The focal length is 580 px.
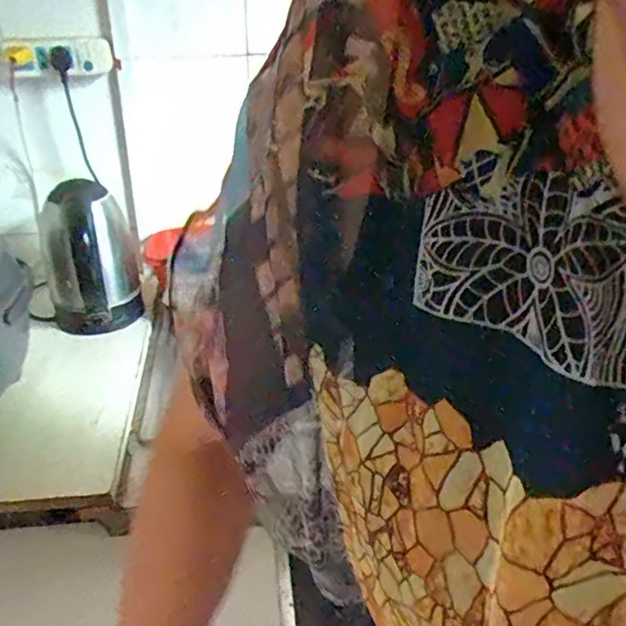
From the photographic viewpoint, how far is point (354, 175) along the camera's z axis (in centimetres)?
19.5

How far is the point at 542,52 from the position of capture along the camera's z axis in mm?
167

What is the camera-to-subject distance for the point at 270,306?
0.259 meters

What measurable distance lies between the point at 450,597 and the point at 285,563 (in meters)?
0.500

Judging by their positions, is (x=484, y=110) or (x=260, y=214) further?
(x=260, y=214)

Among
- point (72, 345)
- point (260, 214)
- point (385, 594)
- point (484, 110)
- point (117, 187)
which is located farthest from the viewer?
point (117, 187)

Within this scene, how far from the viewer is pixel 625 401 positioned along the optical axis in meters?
0.164

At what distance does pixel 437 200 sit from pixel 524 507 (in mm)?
94

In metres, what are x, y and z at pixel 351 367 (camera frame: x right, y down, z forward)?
(0.014, 0.020, 0.215)

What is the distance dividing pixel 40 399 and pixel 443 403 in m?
0.803

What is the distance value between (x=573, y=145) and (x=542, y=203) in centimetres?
1.7

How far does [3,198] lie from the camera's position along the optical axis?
105.0 cm

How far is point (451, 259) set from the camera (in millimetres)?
182

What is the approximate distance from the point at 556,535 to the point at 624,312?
0.209 feet

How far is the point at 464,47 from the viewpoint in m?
0.174

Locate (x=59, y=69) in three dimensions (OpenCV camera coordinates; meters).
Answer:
(-0.444, -0.425, 1.002)

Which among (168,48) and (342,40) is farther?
(168,48)

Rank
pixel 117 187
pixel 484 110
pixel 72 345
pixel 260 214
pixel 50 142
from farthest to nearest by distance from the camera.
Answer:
pixel 117 187 → pixel 50 142 → pixel 72 345 → pixel 260 214 → pixel 484 110

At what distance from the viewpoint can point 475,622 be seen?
19.1cm

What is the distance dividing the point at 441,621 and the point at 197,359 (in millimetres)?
177

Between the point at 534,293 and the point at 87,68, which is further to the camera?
the point at 87,68

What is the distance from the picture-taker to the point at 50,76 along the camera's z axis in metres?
0.988

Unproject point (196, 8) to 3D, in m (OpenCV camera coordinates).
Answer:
(-0.217, -0.564, 1.080)
